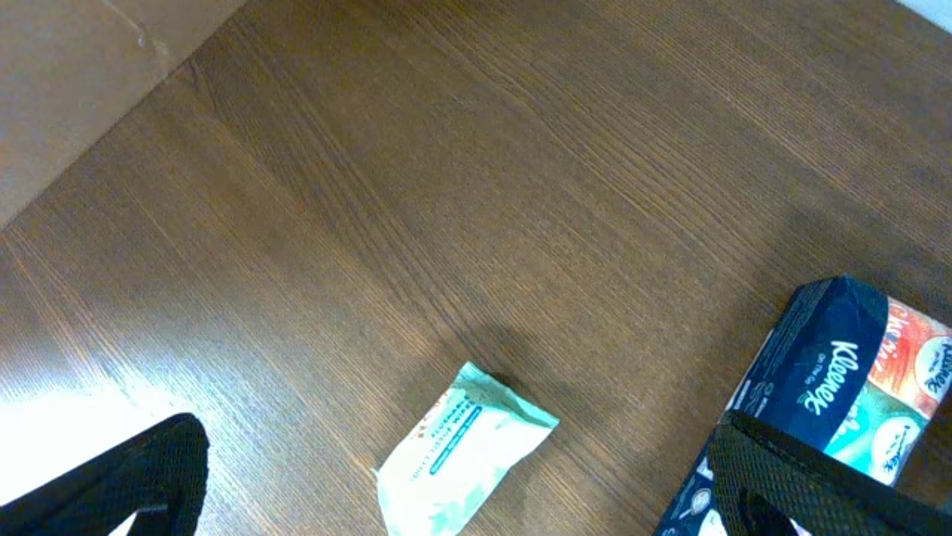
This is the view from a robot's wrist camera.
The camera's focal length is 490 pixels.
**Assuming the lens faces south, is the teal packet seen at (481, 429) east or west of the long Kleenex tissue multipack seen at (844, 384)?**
East.

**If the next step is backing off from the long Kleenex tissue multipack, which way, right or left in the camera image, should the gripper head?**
Left.

